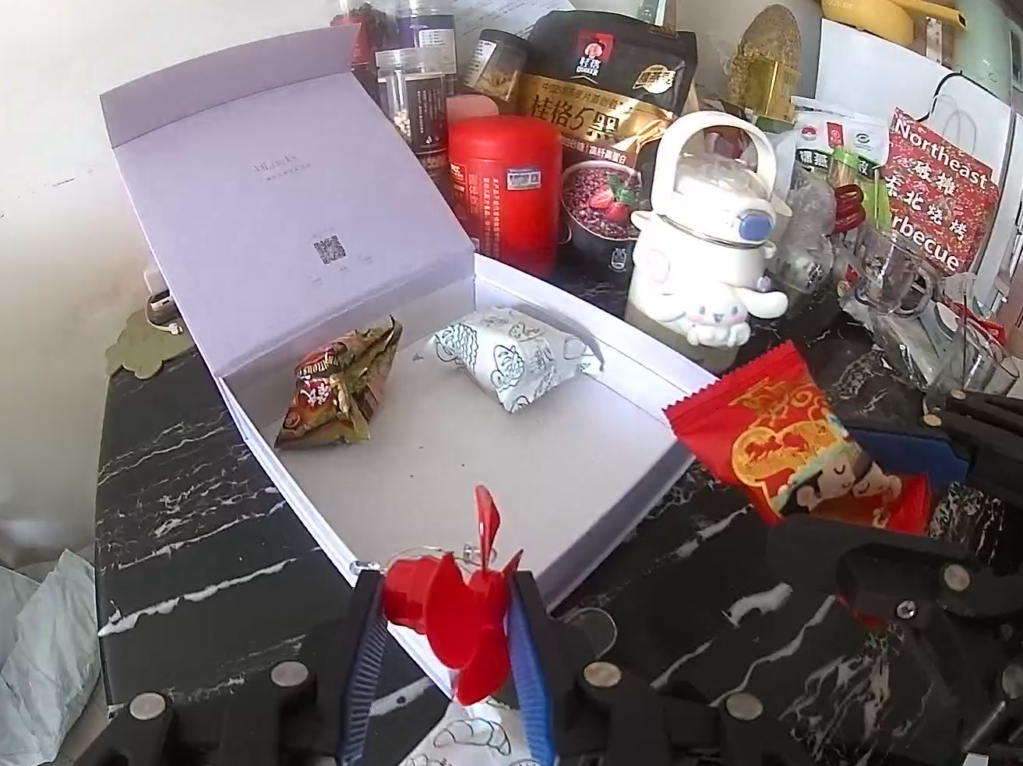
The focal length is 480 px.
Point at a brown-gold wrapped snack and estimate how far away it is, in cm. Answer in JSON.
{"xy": [336, 395], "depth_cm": 26.9}
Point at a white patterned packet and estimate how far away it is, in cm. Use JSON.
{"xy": [511, 353], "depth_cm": 28.6}
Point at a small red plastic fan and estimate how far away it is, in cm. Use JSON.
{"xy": [461, 619], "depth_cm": 9.7}
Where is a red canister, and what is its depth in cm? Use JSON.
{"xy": [505, 183], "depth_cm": 34.8}
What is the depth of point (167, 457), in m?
0.32
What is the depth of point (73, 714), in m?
0.39
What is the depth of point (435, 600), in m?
0.09
